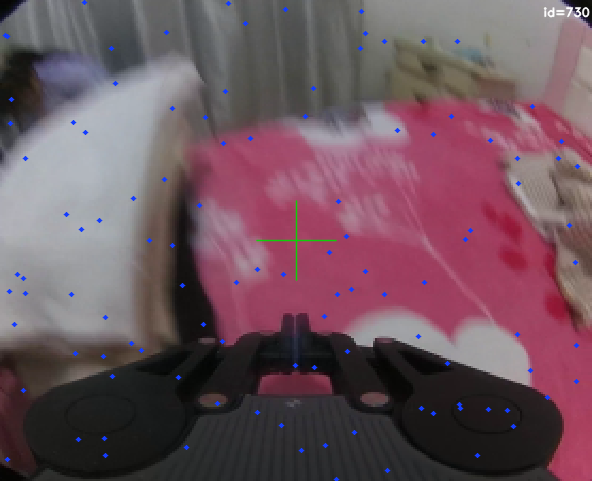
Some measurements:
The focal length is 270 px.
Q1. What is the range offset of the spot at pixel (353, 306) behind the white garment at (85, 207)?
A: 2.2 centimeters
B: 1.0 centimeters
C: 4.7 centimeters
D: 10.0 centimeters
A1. D: 10.0 centimeters

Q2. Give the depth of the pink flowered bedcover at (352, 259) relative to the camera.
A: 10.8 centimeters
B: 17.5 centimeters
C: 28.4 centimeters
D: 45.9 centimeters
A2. C: 28.4 centimeters

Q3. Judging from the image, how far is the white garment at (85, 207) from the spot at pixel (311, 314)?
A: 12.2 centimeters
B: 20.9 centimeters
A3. B: 20.9 centimeters

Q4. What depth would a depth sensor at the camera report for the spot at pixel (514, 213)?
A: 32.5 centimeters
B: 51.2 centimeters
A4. A: 32.5 centimeters

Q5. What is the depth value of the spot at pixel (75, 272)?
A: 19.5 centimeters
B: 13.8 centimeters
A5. B: 13.8 centimeters

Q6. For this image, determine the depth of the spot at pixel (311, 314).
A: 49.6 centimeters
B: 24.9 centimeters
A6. B: 24.9 centimeters

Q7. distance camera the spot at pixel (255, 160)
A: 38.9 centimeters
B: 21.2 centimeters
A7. A: 38.9 centimeters

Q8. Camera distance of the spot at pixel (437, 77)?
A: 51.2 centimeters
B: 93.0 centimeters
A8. B: 93.0 centimeters

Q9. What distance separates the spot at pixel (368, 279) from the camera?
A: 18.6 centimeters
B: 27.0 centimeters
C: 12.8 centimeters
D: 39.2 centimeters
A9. B: 27.0 centimeters

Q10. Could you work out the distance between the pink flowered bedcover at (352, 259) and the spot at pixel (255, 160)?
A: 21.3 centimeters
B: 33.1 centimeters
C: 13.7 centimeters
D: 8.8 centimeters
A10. A: 21.3 centimeters

